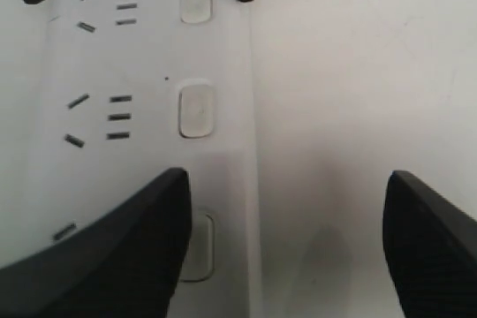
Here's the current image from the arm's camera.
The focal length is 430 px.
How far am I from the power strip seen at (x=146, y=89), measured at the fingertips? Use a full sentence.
The gap between the jaw tips and the power strip seen at (x=146, y=89) is about 6.7 cm.

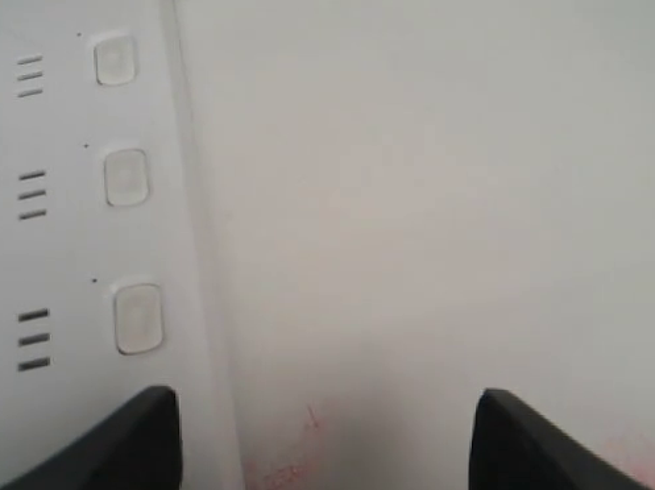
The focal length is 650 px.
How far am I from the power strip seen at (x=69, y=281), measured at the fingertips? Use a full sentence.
The gap between the jaw tips and the power strip seen at (x=69, y=281) is about 8.4 cm.

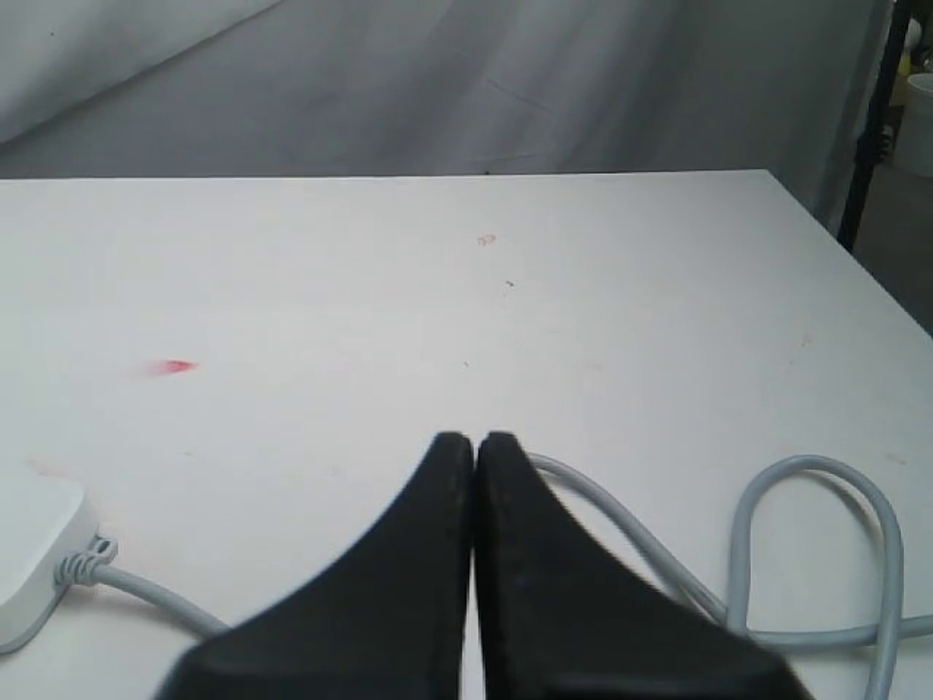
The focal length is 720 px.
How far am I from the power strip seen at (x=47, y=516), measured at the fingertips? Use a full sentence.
The gap between the jaw tips and the power strip seen at (x=47, y=516) is about 25.2 cm.

